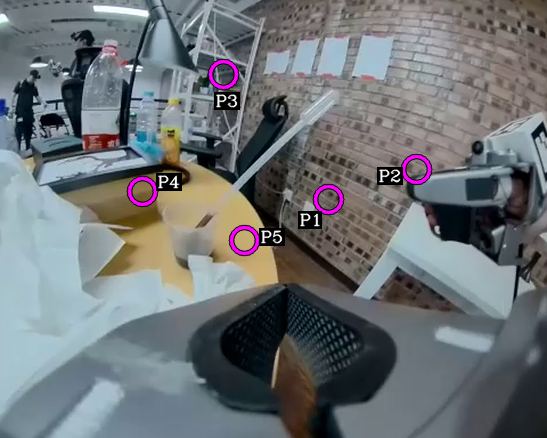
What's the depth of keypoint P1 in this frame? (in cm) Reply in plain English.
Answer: Around 117.7 centimeters.
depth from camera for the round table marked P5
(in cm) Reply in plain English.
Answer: About 29.9 centimeters.
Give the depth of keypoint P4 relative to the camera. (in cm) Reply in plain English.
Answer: 26.3 centimeters.
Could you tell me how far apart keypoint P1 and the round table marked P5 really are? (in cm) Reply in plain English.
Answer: Looks like 99.8 centimeters.
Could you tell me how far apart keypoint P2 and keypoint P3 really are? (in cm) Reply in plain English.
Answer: It comes to 255.6 centimeters.
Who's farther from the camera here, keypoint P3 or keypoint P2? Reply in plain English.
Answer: Farther: keypoint P3
